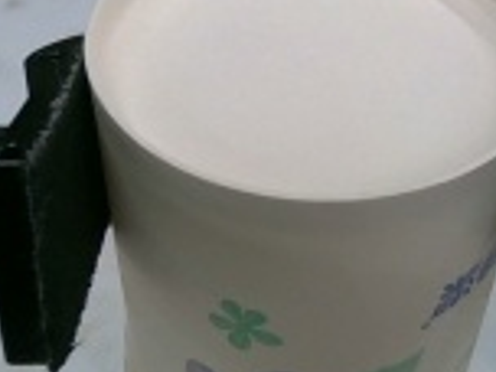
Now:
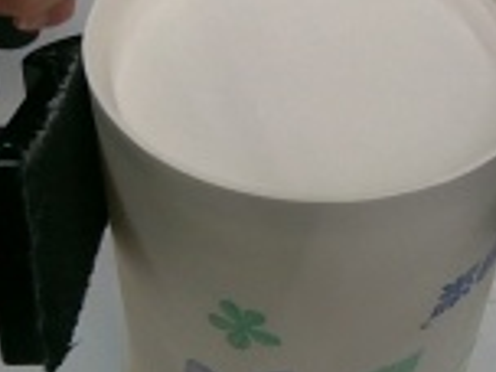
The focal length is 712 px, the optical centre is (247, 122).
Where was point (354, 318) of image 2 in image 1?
moved
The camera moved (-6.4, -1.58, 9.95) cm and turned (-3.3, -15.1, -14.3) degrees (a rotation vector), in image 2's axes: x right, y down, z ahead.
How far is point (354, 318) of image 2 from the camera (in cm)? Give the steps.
In image 1: it moved, so can't triangulate
Estimated depth ≈ 8.2 cm
